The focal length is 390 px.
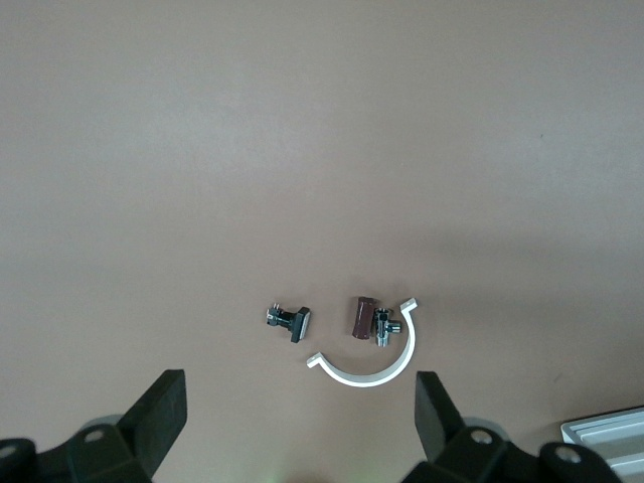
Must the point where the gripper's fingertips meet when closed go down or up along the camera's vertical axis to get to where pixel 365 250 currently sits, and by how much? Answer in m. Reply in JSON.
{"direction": "up", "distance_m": 0.056}

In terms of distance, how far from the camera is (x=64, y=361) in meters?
0.66

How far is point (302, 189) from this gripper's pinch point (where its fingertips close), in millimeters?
454

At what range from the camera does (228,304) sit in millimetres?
629

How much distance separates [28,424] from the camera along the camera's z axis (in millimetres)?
681

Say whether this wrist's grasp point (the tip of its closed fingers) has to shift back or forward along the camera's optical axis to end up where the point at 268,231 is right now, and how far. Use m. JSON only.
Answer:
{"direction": "forward", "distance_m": 0.442}

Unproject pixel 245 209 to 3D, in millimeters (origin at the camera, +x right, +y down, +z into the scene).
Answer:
(-124, -56, 602)

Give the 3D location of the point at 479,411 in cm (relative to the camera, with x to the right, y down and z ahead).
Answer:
(25.5, 27.3, 64.0)

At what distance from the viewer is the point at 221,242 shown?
0.61 metres

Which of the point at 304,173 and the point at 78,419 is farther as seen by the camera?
the point at 78,419

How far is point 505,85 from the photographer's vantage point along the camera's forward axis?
0.56 meters

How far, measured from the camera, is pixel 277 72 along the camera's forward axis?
0.57 metres

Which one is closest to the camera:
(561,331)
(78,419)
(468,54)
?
(468,54)

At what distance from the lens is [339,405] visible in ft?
2.13

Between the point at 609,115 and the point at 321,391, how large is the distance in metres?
0.60

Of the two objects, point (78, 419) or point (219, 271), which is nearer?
point (219, 271)

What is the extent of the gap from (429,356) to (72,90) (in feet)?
2.26

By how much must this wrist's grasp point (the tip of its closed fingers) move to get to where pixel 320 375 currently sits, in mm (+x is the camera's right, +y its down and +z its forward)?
(3, 152, 478)

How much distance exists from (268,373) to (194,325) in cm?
14.5

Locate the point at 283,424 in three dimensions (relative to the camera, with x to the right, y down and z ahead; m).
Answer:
(-0.071, 0.303, 0.660)

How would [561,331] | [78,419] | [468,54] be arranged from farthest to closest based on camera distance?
[78,419] > [561,331] > [468,54]

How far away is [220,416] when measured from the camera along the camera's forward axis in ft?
2.17

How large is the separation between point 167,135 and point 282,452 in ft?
1.82

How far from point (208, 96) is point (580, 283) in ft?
2.08

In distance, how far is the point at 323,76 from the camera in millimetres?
564

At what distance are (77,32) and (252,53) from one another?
0.853 ft
